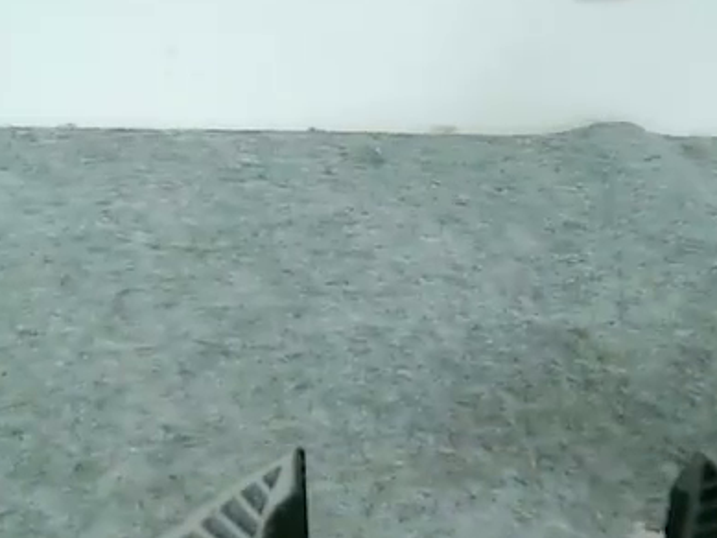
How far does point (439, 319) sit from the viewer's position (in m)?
0.285

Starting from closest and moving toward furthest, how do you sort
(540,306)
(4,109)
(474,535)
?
(474,535)
(540,306)
(4,109)

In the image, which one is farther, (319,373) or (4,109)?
(4,109)

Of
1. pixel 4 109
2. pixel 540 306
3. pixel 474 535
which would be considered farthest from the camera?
pixel 4 109

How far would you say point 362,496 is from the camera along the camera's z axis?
0.231 meters

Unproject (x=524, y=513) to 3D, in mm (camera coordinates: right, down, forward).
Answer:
(47, 70, 234)

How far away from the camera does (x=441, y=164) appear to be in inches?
14.47

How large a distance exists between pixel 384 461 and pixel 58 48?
250mm

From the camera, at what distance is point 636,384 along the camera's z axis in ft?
0.902

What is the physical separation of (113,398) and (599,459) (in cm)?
14.7

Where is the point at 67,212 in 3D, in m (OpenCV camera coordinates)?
(-0.110, -0.021, 0.321)

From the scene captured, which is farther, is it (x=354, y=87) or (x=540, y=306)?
(x=354, y=87)

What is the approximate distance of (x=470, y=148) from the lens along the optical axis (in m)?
0.379

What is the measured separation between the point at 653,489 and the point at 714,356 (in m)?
0.068

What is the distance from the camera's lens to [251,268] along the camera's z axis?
30.3 centimetres

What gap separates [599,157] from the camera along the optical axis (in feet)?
1.234

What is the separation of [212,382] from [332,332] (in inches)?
1.71

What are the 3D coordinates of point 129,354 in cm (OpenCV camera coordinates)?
(-7.2, 2.7, 26.3)

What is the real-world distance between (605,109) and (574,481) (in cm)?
23.5

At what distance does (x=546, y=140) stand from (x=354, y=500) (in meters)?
0.218

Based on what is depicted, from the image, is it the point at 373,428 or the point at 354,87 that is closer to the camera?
the point at 373,428

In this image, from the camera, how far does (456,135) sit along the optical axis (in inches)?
15.34

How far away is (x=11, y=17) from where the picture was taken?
37.5cm
